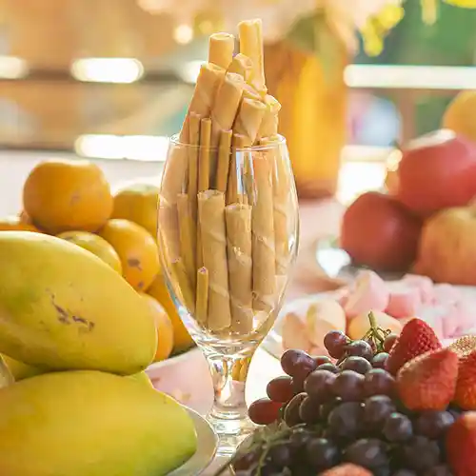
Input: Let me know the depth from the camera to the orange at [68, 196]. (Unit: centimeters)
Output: roughly 89.9 cm
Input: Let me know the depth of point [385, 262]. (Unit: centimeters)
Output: roughly 114.2 cm
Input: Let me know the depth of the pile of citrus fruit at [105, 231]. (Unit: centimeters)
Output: roughly 90.6 cm
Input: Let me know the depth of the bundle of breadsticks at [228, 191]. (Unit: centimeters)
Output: roughly 74.5 cm
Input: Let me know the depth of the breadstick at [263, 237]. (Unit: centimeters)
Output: roughly 74.9 cm
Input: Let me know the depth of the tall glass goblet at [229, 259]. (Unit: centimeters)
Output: roughly 74.7 cm
